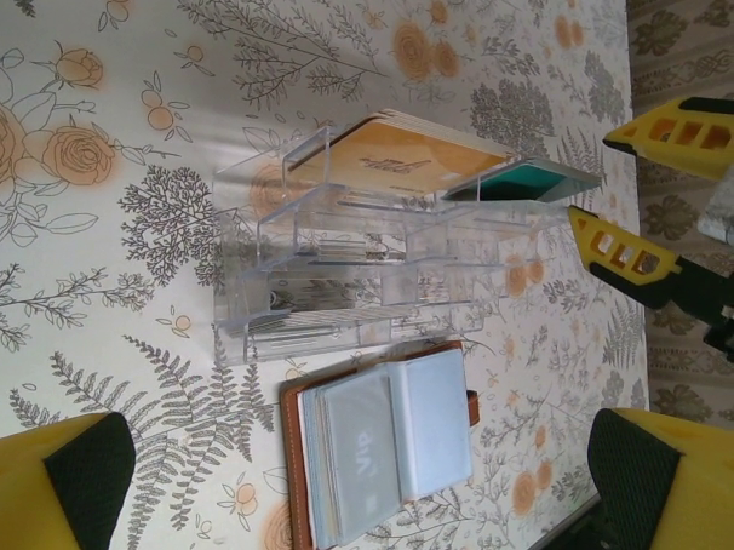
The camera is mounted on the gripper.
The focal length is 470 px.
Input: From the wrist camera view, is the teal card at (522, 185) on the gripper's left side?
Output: No.
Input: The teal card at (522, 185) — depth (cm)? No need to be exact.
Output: Approx. 26 cm.
